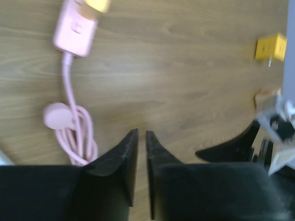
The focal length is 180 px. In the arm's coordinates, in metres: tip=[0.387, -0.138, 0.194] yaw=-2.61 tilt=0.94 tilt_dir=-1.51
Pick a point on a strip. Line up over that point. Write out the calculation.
Strip: at (74, 27)
Where the gripper would land: (88, 115)
Offset right in the picture ≈ -0.025 m
Offset up in the picture ≈ 0.126 m
Picture right, in the arm's axes = (cos(yaw), sin(yaw)) = (cos(-2.61), sin(-2.61)) = (-0.862, -0.507)
Picture up, in the arm's axes = (-sin(yaw), cos(yaw)) = (0.507, -0.862)
Move = offset right × picture right + offset up × picture up = -0.025 × (-0.862, -0.507) + 0.126 × (0.507, -0.862) = (0.085, -0.096) m
Goal = tip + move = (0.387, -0.138) + (0.085, -0.096) = (0.472, -0.234) m
Distance to move = √(0.085² + (-0.096)²) = 0.128 m
Lined up before the move (within 0.02 m)? 0.128 ≥ 0.02, so no
